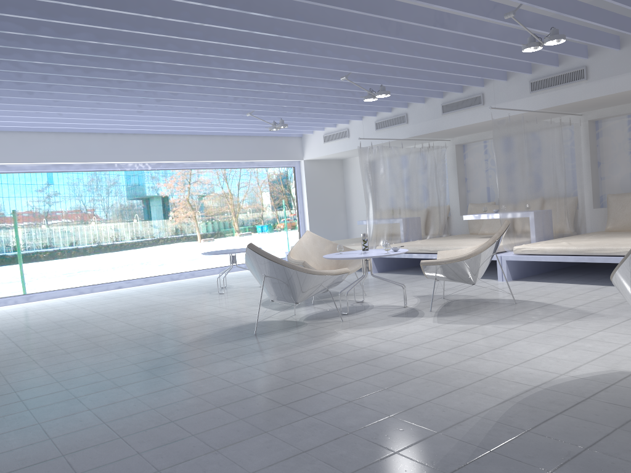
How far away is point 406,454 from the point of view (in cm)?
213

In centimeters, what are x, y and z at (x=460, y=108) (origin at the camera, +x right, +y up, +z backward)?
(203, 180, -768)

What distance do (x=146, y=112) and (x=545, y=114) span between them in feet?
17.5

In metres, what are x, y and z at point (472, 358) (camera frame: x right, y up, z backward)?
(0.96, -0.74, -3.34)

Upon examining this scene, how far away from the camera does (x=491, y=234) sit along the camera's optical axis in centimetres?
832

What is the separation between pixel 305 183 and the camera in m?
10.8

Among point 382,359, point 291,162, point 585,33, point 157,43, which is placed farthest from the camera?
point 291,162

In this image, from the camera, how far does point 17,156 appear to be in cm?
775

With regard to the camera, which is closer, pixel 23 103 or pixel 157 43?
pixel 157 43

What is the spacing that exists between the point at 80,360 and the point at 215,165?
19.9ft

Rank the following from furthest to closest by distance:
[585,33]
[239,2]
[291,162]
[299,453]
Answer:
[291,162] → [585,33] → [239,2] → [299,453]

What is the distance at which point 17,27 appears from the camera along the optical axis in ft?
13.1

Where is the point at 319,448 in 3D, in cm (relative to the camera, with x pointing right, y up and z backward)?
(2, -87, -225)

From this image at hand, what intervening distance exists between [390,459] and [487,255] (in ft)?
9.76

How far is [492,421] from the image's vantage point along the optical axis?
237 cm

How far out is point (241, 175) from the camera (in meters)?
11.9

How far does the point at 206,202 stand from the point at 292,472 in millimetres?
9762

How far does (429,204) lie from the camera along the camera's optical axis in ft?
28.9

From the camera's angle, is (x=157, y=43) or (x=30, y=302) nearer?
(x=157, y=43)

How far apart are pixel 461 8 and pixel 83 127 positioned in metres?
5.79

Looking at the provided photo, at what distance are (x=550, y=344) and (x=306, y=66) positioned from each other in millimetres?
3573

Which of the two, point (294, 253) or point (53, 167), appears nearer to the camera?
point (294, 253)

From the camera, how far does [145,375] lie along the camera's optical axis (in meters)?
3.56
